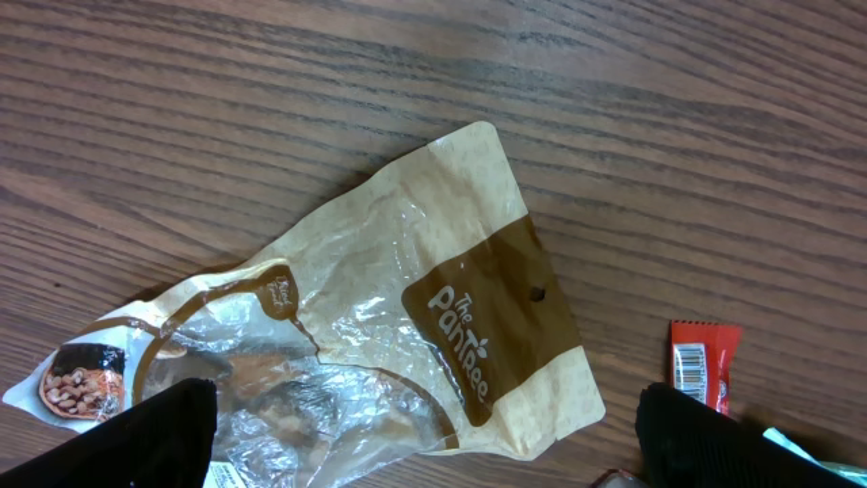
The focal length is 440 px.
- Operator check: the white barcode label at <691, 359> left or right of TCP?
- Right, I think.
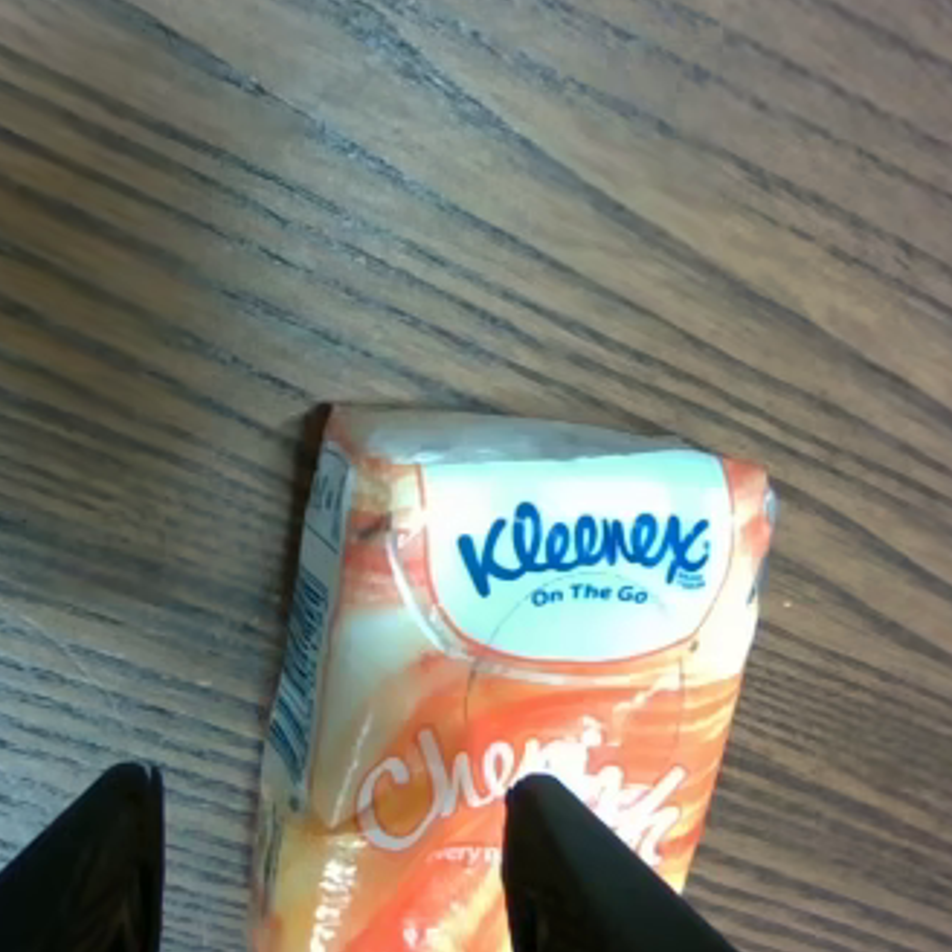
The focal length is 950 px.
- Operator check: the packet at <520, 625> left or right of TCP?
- Right, I think.
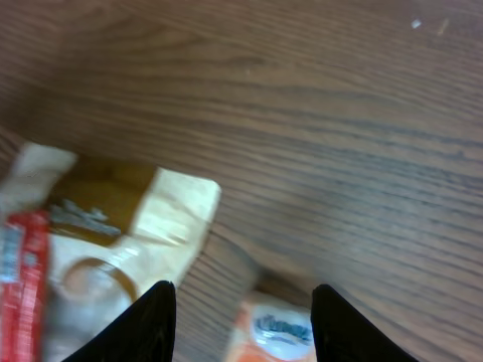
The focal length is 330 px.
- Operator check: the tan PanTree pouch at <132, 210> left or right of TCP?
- Left, I think.
